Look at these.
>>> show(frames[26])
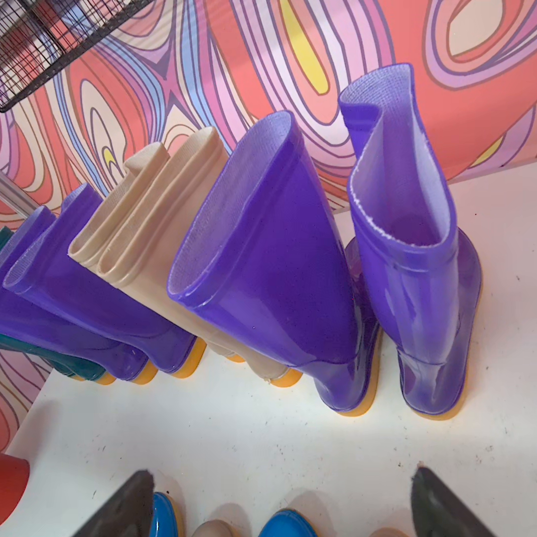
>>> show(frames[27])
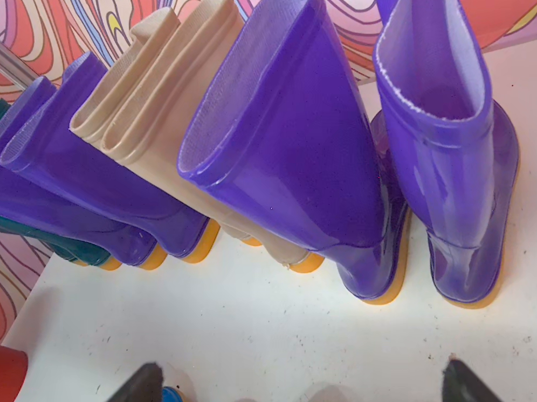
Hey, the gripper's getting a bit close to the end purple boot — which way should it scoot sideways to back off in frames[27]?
Left.
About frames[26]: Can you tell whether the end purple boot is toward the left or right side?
Right.
